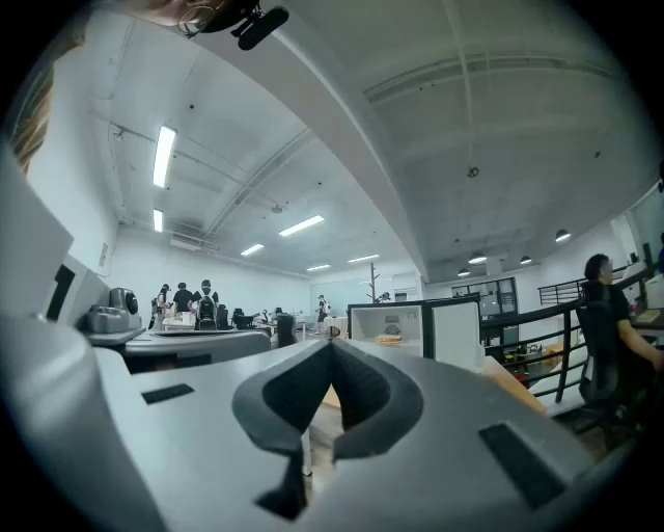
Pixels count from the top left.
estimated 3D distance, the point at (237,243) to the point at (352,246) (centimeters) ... 415
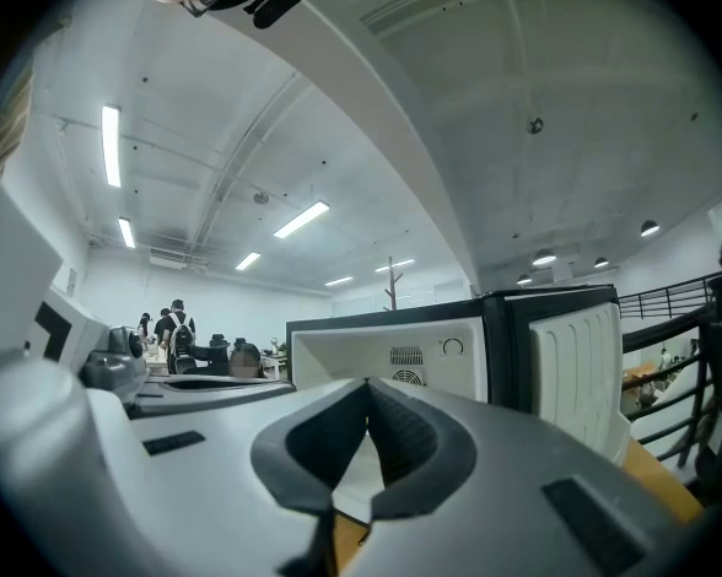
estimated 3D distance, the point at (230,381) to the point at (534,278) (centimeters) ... 654
